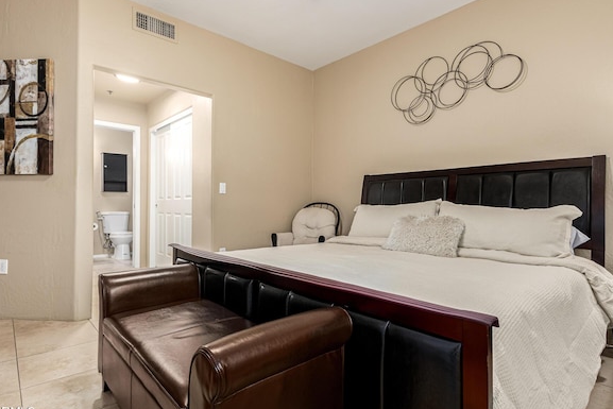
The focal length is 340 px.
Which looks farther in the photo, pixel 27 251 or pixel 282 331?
pixel 27 251

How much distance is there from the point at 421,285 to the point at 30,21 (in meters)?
3.58

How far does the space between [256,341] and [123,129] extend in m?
5.15

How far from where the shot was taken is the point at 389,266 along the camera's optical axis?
1801 millimetres

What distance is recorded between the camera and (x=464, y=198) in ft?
9.34

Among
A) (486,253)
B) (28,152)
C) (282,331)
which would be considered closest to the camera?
(282,331)

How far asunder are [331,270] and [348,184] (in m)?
2.42

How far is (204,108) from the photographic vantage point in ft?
12.3

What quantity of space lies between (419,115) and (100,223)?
214 inches

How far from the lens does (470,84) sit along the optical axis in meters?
2.99

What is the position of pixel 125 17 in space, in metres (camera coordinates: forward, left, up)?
(2.95, 1.59, 1.65)

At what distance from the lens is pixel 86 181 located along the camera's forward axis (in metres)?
2.82

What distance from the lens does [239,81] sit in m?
3.77

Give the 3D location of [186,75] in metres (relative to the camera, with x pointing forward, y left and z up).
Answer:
(3.34, 1.20, 1.28)

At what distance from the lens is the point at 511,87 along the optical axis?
275cm

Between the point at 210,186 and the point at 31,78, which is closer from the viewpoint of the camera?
the point at 31,78

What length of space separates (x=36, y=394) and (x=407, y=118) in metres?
3.49

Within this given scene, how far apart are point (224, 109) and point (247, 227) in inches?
52.1

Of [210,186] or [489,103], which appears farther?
[210,186]

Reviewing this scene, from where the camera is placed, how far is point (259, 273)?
1.66 meters

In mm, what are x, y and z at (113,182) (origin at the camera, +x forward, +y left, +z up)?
(6004, 3488, 402)

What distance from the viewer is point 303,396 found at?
3.47 ft

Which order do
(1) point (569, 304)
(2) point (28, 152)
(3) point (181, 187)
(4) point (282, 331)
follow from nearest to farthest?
(4) point (282, 331) → (1) point (569, 304) → (2) point (28, 152) → (3) point (181, 187)
